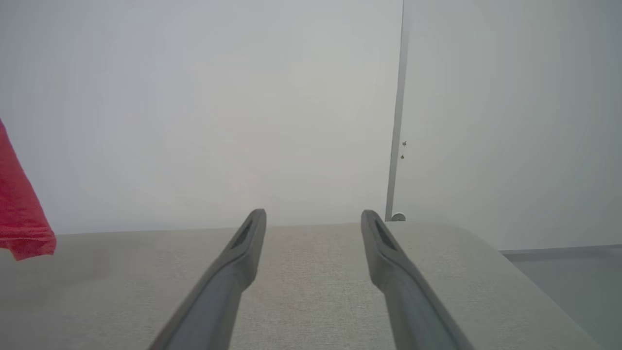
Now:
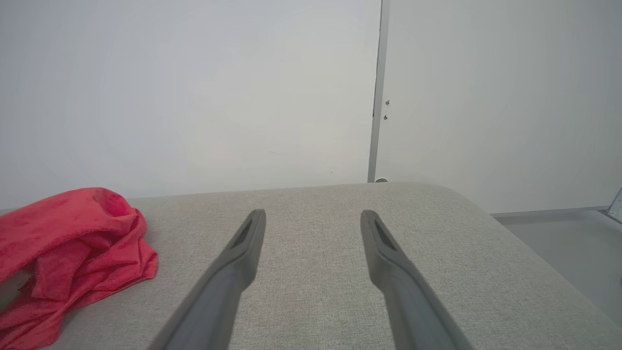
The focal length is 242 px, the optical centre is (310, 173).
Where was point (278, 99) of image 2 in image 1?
[303, 141]
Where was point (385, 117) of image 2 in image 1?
[402, 157]
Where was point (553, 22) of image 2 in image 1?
[565, 69]
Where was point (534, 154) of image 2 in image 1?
[552, 192]
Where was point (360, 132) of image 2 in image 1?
[379, 172]
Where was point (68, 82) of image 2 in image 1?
[117, 124]
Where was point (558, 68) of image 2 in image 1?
[571, 111]
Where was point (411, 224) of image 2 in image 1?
[431, 270]
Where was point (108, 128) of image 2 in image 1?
[148, 164]
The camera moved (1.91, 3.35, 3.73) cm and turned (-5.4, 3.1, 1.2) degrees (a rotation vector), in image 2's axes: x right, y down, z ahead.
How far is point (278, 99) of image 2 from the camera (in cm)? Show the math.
Match in image 1: (303, 141)
Lens distortion: small
Without the rotation = (303, 141) rotated by (5.4, -3.1, -1.2) degrees = (289, 118)
Parallax in y = 118 − 99 = 19 px
Pixels from centre = 118 − 173 = -55 px
Depth = (focal length × move down − pixels from centre × move ahead) ÷ parallax = (242 × 3.35 − (-55) × 3.73) ÷ 19 = (810.7 − (-205.15)) ÷ 19 = 1015.85 ÷ 19 = 53.5 cm
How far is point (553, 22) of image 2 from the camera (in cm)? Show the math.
Match in image 1: (565, 69)
Lens distortion: too large to triangulate
Depth by eye ≈ 54.4 cm
